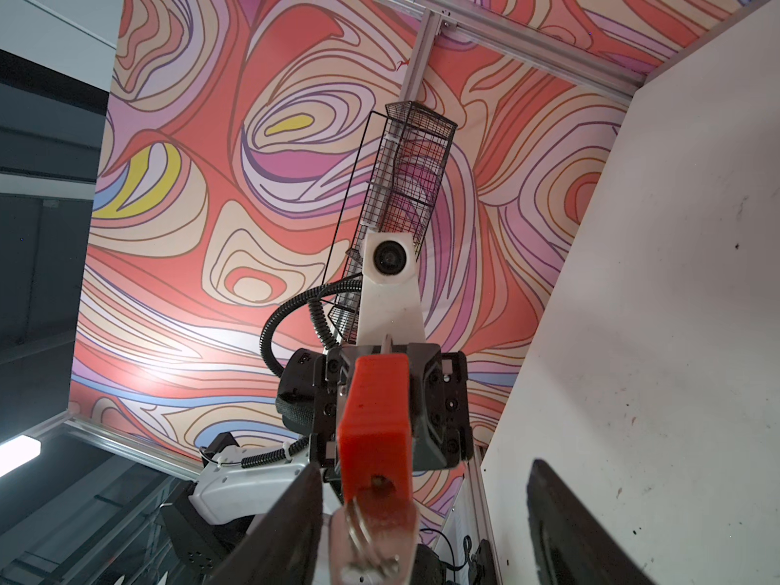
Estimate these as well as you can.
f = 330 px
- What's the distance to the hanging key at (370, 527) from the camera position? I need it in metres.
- 0.084 meters
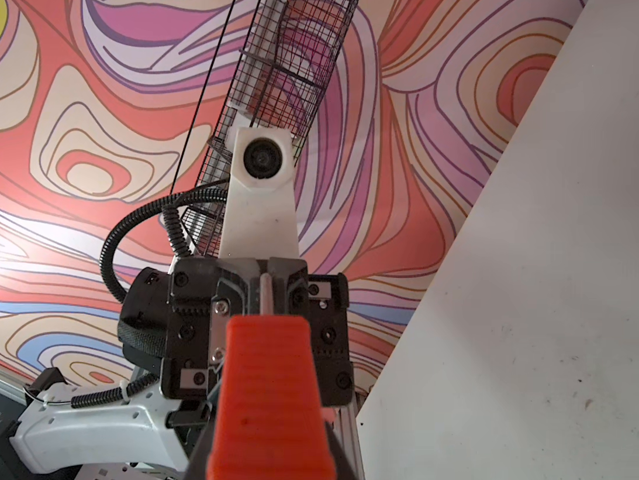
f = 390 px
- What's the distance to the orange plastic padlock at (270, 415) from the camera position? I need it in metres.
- 0.072 meters
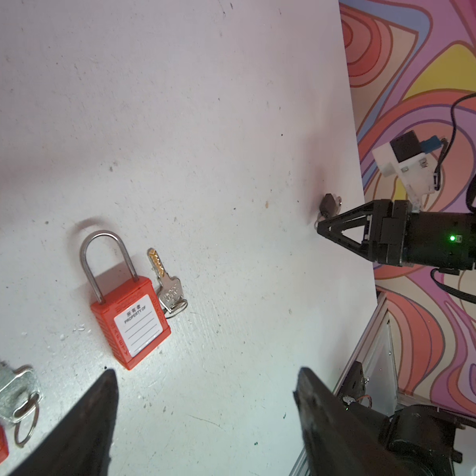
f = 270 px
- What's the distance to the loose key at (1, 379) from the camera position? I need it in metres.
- 0.146 meters
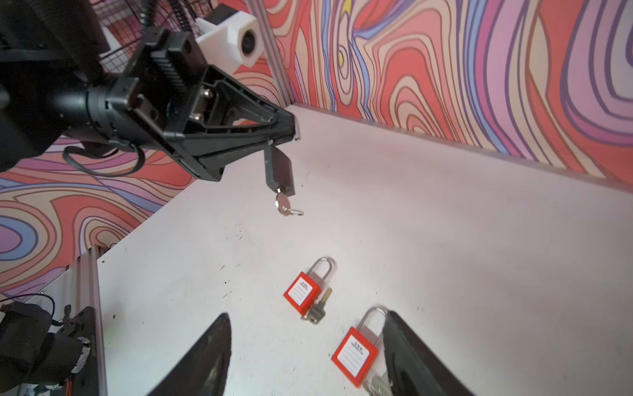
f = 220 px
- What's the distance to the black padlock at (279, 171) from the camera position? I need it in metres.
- 0.165 meters
